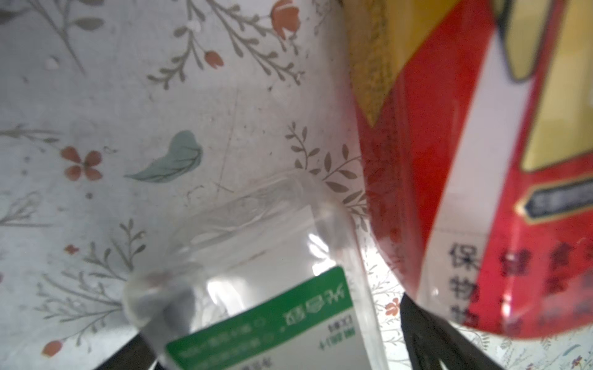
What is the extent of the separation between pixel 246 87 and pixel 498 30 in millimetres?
71

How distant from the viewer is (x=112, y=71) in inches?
2.72

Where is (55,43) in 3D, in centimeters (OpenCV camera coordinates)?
(-7.4, -4.1, 6.4)

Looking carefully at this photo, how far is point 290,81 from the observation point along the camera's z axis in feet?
0.28

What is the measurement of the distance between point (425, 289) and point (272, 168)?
0.07 meters

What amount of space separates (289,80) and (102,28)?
0.06 meters

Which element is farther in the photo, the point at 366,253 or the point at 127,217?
the point at 366,253

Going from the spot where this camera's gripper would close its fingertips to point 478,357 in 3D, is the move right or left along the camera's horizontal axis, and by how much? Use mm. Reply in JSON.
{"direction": "right", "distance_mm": 54}

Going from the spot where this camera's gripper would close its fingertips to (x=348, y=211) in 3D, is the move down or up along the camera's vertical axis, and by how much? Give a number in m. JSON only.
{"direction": "up", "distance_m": 0.038}

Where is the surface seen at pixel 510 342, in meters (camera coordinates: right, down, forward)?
(0.195, 0.135, 0.190)

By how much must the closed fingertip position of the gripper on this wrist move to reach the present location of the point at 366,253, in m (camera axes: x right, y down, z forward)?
(0.040, -0.014, 0.024)

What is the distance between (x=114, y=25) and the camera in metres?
0.07

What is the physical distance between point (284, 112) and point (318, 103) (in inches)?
0.61

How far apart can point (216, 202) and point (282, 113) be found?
45 mm

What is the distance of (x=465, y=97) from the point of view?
4.1 cm

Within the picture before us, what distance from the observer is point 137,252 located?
85 millimetres

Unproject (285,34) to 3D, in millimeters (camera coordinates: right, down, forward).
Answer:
(-4, -54, 80)

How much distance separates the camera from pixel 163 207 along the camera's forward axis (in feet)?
0.28

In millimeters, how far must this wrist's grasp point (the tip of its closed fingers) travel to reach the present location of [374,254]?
54

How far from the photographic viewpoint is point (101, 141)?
0.239 feet

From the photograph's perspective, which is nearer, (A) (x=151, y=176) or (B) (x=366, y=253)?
(A) (x=151, y=176)

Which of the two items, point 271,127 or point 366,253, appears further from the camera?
point 366,253

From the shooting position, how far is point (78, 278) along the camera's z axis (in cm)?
8.2

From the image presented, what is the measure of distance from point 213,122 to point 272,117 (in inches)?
0.91

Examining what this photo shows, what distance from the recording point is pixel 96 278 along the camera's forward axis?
0.08 m
